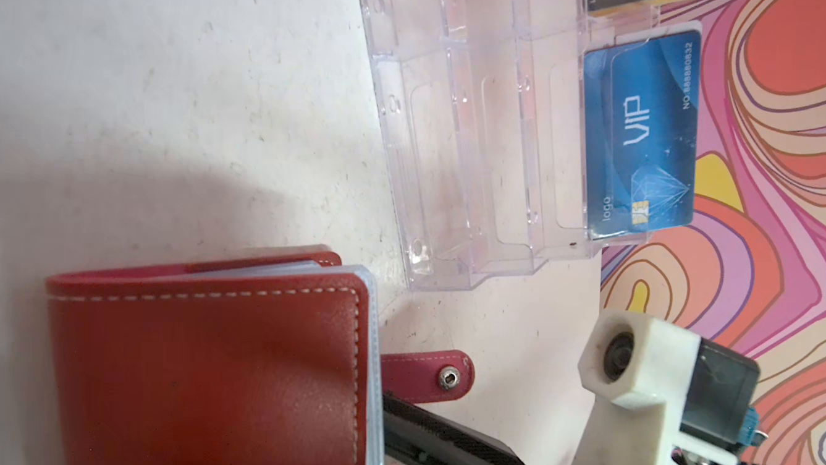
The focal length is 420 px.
Q: In terms of the image's left and right, which way does the blue credit card go to reach the red cover near (212, 376)?
A: left
Q: From the red cover near (212, 376), which vertical direction in the image leads to the blue credit card? Say up or down.
A: up
Q: Would a finger opening of 3 cm be wide enough for the blue credit card?
A: no
Q: Is the red cover near (212, 376) supposed to come closer to the camera or go farther from the camera to get to the blue credit card?
A: farther
